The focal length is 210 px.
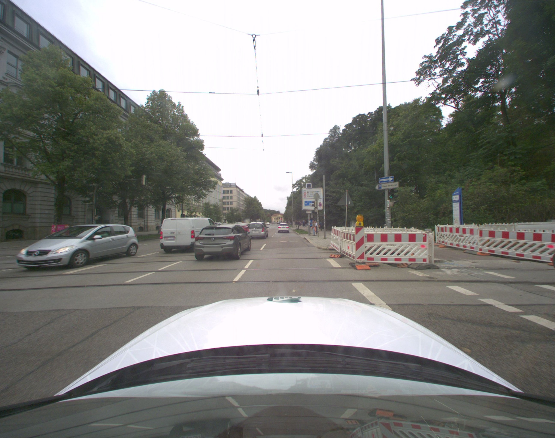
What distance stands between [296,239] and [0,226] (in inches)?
1044

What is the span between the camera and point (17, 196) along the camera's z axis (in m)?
21.6

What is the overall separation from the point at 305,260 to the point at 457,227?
7542 millimetres

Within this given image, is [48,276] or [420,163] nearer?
[48,276]

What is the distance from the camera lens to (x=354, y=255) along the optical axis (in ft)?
22.9

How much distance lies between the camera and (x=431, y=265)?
6133 mm

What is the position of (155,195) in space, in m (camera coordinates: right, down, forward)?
(-15.20, -2.66, 25.07)

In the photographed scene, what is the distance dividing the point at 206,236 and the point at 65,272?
4.29 m

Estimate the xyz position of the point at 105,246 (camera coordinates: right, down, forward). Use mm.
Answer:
(-7230, 1144, 8512)

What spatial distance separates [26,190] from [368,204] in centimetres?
3599

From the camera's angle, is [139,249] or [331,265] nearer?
[331,265]

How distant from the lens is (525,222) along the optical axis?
11.0 meters

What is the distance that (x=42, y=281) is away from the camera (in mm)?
5508

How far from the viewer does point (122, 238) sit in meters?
9.37

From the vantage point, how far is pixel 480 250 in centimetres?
825

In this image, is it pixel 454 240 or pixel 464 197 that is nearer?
pixel 454 240

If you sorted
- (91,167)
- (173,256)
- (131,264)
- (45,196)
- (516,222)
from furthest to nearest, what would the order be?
(45,196), (91,167), (516,222), (173,256), (131,264)

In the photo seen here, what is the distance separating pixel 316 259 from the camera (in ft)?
26.3

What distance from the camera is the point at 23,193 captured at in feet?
67.7

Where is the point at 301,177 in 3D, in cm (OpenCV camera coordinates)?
(222, -443, 2334)

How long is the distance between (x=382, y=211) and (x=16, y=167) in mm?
37411

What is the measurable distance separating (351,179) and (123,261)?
28394 millimetres

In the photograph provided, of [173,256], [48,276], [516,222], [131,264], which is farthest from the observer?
[516,222]
